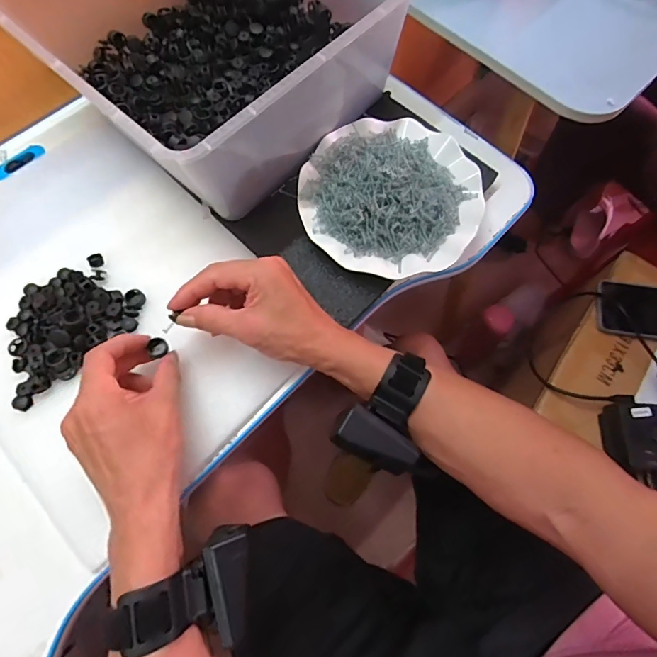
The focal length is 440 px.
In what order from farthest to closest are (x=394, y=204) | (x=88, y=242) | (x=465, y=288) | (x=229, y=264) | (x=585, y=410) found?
(x=465, y=288)
(x=585, y=410)
(x=88, y=242)
(x=394, y=204)
(x=229, y=264)

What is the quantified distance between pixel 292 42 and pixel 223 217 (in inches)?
9.72

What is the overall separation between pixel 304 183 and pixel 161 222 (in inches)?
6.18

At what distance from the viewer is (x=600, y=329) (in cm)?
60.9

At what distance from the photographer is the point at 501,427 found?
0.354m

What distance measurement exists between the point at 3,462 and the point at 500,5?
724 millimetres

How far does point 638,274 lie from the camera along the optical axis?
0.613 meters

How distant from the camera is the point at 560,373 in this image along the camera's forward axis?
23.16 inches

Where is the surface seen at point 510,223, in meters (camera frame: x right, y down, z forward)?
(0.200, -0.115, 0.457)

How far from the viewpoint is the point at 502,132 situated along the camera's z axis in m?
0.610

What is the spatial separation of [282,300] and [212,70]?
0.335 meters

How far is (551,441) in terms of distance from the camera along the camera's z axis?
0.342 meters

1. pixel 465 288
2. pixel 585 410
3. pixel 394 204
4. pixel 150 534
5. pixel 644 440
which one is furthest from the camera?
pixel 465 288

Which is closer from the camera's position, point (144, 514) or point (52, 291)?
point (144, 514)

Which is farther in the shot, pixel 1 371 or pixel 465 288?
pixel 465 288

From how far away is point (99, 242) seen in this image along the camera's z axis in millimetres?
469

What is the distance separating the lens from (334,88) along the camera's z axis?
0.451m

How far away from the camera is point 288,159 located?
430 mm

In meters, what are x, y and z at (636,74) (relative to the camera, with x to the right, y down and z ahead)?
(0.354, -0.291, 0.444)

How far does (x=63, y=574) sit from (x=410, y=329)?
0.926 metres

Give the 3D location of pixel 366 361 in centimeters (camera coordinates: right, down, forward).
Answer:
(3.4, 2.5, 37.5)

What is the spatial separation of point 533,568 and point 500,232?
352 mm

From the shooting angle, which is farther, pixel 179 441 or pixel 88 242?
pixel 88 242
